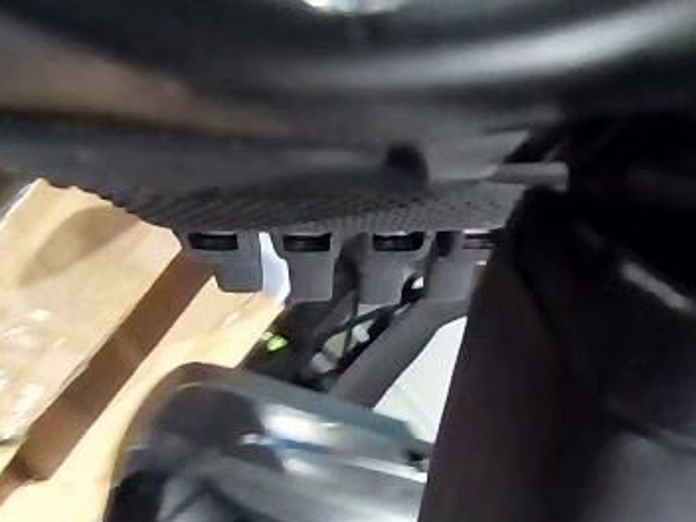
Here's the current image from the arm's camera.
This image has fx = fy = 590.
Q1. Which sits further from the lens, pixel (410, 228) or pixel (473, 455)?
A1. pixel (410, 228)

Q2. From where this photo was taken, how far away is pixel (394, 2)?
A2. 4.7 centimetres

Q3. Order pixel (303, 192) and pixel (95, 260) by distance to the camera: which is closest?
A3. pixel (303, 192)

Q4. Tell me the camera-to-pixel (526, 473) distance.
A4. 5.2 centimetres

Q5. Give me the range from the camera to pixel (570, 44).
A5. 4.7 centimetres

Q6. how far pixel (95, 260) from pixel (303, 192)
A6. 34.9 centimetres

